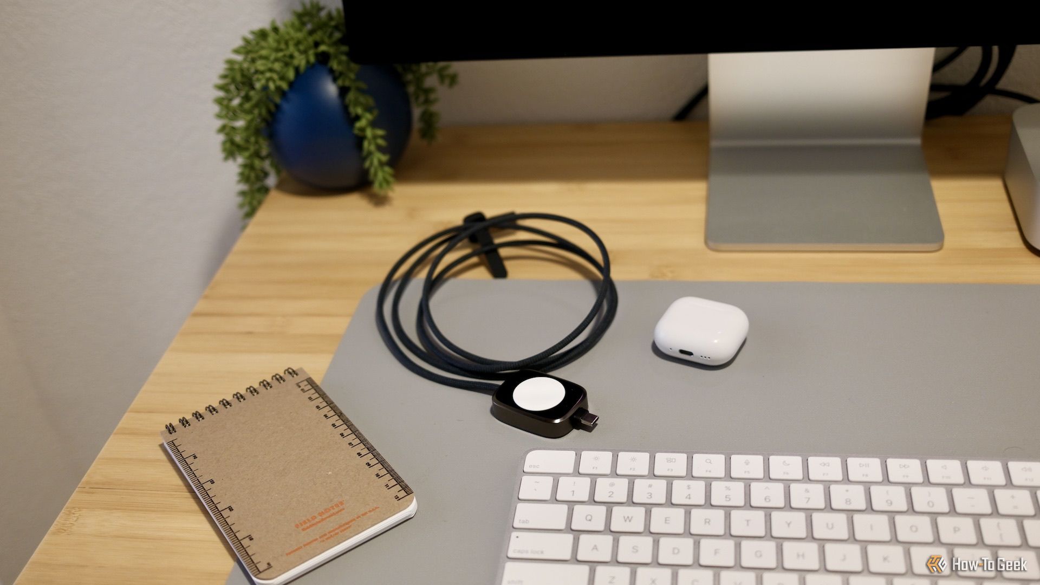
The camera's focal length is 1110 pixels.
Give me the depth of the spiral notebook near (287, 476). 0.574 meters
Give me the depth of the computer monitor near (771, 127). 0.773 meters
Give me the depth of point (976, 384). 0.591 meters
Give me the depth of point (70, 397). 0.932 meters
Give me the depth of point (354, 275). 0.736 meters
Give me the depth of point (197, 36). 0.886 meters
